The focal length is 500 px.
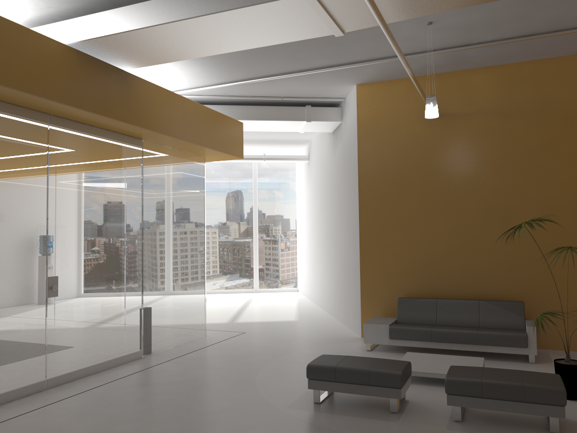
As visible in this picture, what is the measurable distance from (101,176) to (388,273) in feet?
16.1

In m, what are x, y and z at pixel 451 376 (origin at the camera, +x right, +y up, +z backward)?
(1.54, -1.52, -4.73)

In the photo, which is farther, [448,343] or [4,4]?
[448,343]

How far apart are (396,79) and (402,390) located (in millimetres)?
5630

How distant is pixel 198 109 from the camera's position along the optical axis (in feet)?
26.8

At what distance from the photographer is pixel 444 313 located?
25.6 feet

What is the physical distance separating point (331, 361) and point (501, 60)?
18.2ft

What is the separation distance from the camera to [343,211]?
10.1 m

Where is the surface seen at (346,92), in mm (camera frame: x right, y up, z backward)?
(1105, 2344, -9472)

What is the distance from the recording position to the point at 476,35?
22.5ft

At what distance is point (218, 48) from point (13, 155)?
2.64m

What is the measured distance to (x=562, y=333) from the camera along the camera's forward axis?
298 inches

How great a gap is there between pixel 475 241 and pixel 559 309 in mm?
1561

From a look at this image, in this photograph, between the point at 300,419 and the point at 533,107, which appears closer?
the point at 300,419

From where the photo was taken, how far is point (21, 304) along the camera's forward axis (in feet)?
18.5

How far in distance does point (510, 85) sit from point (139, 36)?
5.73 metres

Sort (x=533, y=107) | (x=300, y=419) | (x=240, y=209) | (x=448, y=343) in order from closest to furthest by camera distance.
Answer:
(x=300, y=419), (x=448, y=343), (x=533, y=107), (x=240, y=209)

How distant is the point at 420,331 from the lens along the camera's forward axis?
289 inches

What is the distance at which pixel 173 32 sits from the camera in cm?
552

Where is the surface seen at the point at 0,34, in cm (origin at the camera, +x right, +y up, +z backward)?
(-285, 181, -496)

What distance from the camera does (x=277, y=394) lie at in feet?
18.3

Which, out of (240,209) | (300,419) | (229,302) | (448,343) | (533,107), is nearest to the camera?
(300,419)

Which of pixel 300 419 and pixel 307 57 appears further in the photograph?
pixel 307 57
